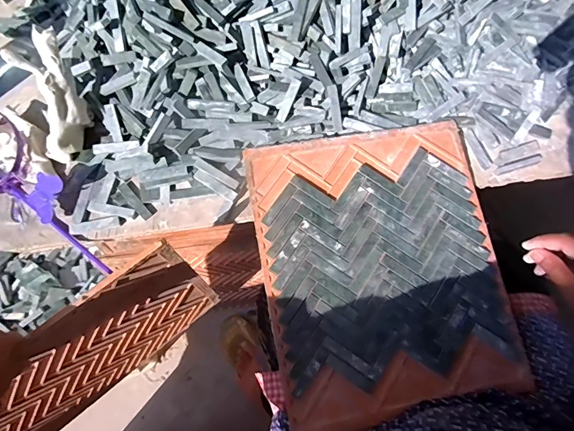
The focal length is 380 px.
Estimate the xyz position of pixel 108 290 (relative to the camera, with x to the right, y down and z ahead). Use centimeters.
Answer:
(-18.5, 7.8, 39.9)

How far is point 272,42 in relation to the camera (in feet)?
1.732

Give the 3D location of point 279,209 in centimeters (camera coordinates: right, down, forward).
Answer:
(-0.9, -0.8, 48.9)

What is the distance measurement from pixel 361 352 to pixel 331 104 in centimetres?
32.6

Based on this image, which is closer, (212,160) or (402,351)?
(402,351)

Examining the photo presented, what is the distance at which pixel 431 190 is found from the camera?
0.496m

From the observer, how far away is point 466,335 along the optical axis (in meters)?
0.454

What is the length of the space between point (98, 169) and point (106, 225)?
0.282 feet

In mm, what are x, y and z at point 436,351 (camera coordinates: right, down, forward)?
(178, 162, 447)

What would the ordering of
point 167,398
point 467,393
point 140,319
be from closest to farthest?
1. point 467,393
2. point 140,319
3. point 167,398

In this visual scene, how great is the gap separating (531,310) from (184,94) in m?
0.547

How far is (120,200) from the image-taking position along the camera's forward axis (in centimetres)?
51.8

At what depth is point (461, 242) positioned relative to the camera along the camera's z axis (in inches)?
18.89

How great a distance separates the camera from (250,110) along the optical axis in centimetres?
52.9

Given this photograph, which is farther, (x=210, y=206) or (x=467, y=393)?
(x=210, y=206)

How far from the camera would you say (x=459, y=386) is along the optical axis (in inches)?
17.09

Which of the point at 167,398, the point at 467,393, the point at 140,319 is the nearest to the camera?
the point at 467,393

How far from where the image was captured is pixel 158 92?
0.519 meters

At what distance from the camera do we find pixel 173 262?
1.472 ft

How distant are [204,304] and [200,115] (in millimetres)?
306

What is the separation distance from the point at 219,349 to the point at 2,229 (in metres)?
0.529

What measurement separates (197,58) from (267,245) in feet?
0.859

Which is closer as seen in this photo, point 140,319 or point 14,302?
point 140,319
